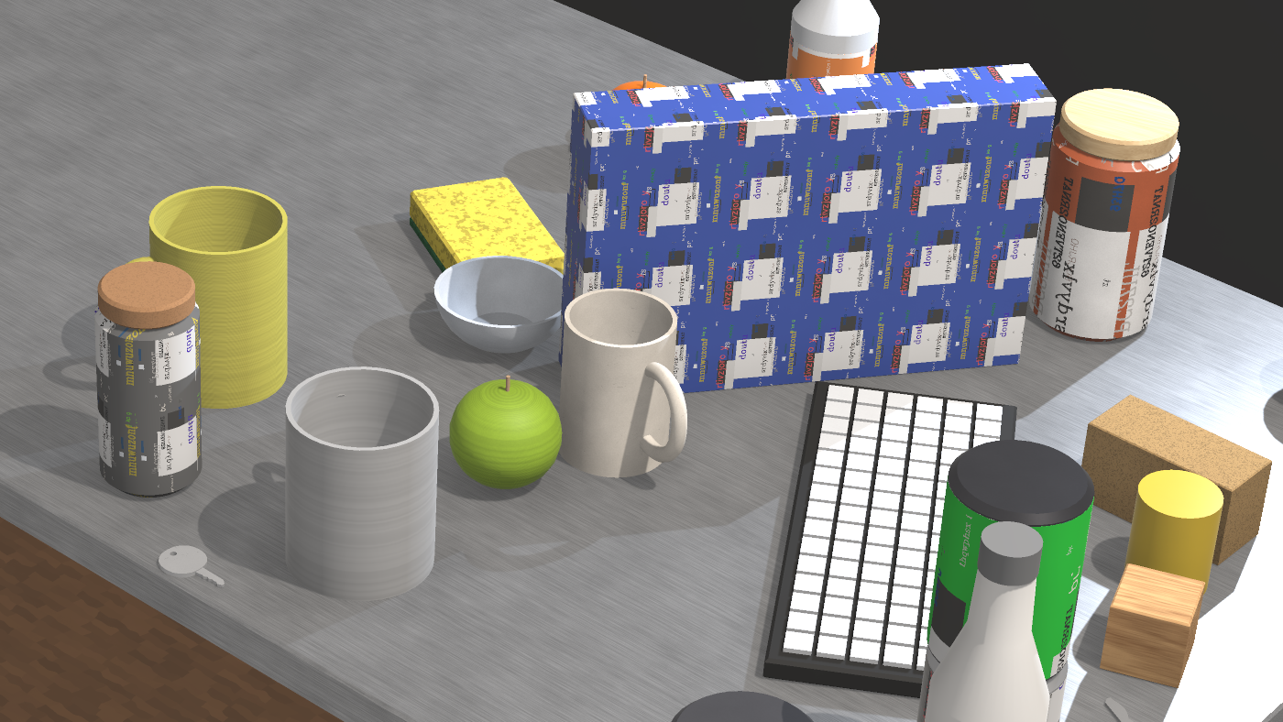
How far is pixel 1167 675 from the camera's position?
1.854 metres

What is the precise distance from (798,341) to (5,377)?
506 millimetres

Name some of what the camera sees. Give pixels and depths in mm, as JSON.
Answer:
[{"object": "cube", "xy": [1152, 625], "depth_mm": 1841}, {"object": "box", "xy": [816, 219], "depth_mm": 2042}]

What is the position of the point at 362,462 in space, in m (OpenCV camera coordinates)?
(-0.157, 0.057, 1.829)

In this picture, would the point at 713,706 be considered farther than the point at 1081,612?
No

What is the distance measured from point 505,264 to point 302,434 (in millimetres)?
351

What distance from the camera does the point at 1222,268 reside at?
2442mm

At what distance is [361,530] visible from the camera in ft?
6.084

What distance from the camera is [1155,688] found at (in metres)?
1.856

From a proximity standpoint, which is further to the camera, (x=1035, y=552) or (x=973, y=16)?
(x=973, y=16)

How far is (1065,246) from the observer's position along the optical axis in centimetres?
214.1

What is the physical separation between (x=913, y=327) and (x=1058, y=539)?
503mm

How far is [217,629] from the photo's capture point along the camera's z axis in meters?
1.876

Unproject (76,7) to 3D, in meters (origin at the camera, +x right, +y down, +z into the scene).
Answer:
(-0.435, -0.272, 2.502)

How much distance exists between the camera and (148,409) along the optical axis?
6.284 ft

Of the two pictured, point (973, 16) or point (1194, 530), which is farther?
point (973, 16)

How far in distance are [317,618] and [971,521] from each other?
43.3 centimetres

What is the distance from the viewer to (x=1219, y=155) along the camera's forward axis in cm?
240.4
